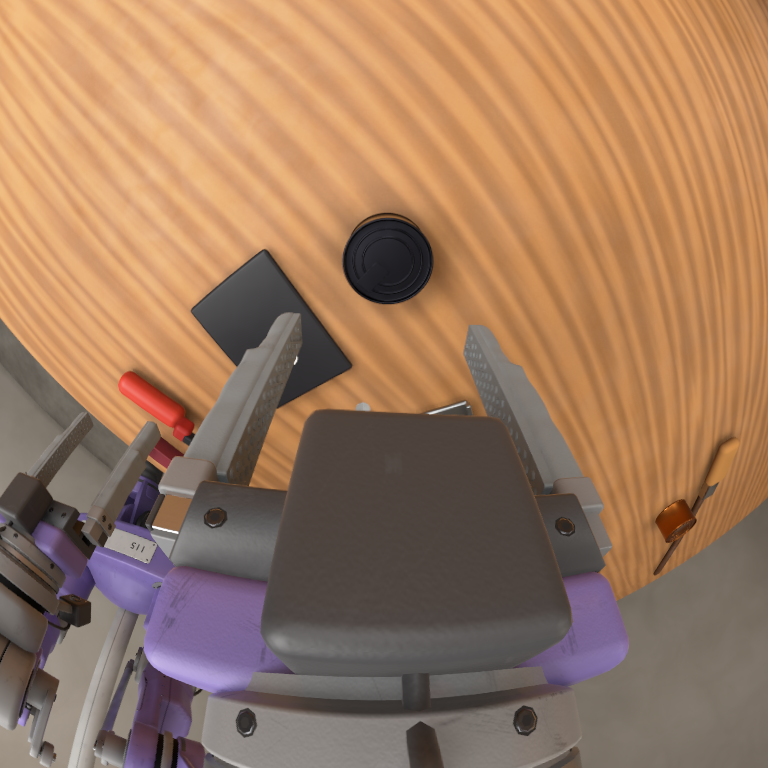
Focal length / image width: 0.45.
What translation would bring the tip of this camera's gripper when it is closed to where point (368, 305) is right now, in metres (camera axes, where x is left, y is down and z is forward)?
(0.015, -0.050, 0.160)

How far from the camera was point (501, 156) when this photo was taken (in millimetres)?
246

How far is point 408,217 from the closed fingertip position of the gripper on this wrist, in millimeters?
167

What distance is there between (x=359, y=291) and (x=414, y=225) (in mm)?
71

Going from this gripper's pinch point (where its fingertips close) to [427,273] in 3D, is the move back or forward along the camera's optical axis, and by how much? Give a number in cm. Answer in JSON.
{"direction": "forward", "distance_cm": 10.1}

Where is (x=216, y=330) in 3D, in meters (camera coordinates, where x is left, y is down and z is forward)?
(0.173, -0.055, 0.328)

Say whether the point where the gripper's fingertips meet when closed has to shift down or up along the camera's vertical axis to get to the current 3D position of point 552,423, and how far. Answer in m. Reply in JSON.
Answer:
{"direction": "down", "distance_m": 0.037}

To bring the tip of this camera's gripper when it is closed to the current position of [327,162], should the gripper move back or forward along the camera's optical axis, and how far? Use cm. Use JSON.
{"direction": "forward", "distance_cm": 8.4}

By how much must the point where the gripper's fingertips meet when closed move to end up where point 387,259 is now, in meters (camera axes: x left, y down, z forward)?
(-0.002, -0.073, 0.095)

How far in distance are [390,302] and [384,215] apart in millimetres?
73

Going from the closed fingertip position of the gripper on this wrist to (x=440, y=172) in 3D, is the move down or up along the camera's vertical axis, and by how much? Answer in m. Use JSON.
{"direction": "up", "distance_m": 0.156}

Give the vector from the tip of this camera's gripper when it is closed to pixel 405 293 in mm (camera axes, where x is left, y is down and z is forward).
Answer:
(-17, -50, 111)

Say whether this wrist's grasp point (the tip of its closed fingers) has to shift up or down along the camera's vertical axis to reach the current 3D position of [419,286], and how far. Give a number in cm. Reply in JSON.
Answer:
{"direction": "up", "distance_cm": 5.5}

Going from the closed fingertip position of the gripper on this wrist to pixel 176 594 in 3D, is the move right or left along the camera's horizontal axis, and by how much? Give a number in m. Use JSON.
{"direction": "left", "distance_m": 0.033}

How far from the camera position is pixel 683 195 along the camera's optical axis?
0.791 ft

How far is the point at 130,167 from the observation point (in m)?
0.231

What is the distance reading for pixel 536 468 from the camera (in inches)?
3.44

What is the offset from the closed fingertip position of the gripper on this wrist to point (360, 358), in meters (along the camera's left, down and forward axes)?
(0.025, -0.002, 0.192)

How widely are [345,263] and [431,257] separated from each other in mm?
68

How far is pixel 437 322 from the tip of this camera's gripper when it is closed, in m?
0.181
